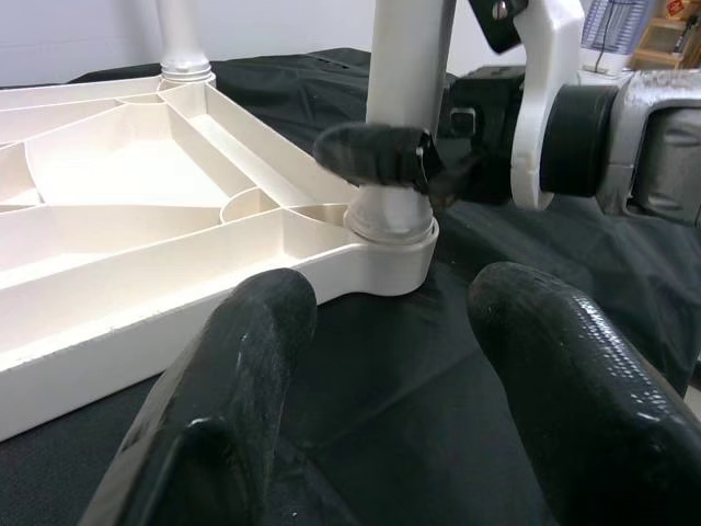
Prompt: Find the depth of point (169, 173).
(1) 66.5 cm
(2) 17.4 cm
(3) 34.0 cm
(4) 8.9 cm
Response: 3

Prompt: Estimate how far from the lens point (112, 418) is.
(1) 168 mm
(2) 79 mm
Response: 1

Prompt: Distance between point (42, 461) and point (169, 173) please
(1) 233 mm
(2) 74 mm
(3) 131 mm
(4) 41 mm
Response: 1

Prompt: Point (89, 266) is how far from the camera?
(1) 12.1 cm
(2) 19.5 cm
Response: 2

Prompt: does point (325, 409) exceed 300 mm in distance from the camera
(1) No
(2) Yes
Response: 1

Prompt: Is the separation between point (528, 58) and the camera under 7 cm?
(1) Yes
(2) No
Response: 2

